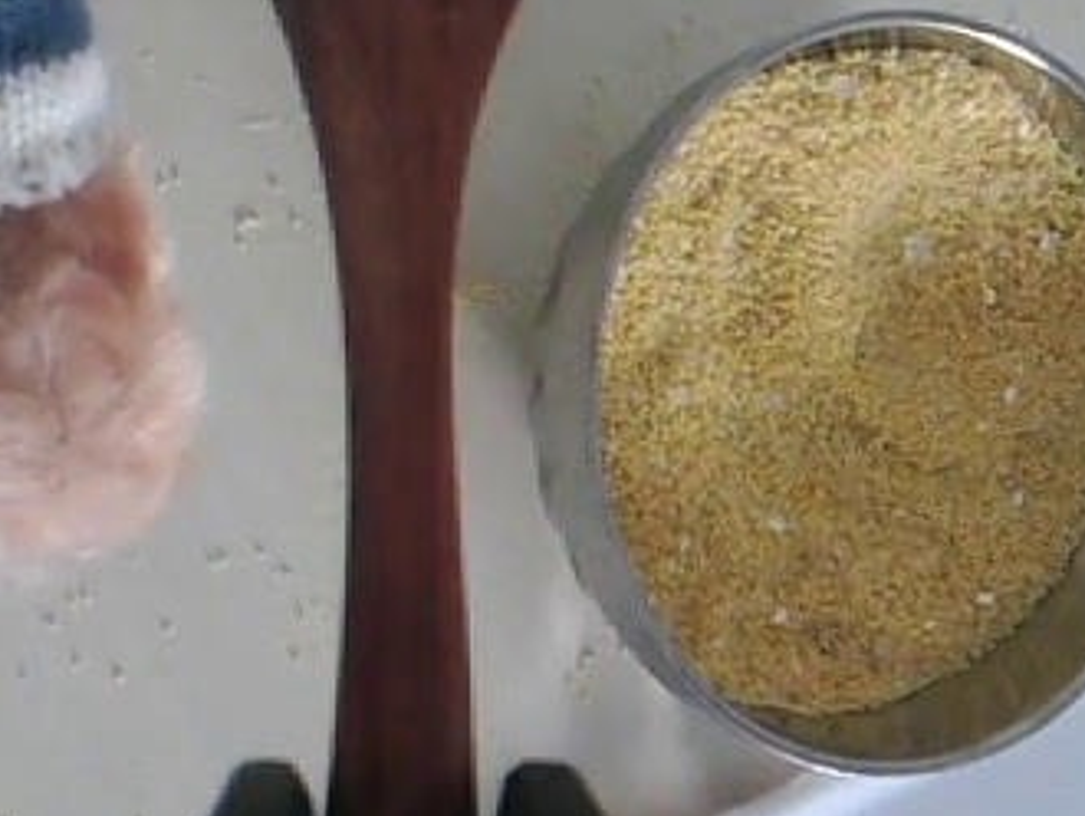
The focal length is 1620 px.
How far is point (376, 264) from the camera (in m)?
0.114
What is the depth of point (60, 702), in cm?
31.0
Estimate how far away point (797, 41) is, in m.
0.283
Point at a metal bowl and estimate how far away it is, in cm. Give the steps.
Position in the image: (1027, 682)
Edges: (685, 700), (1071, 72)
Apparent size = sqrt((1071 - 685)**2 + (700 - 72)**2) = 737 px
Real size ~ 14.2 cm
Depth = focal length * real size / apparent size = 1620 * 14.2 / 737 = 31.2 cm
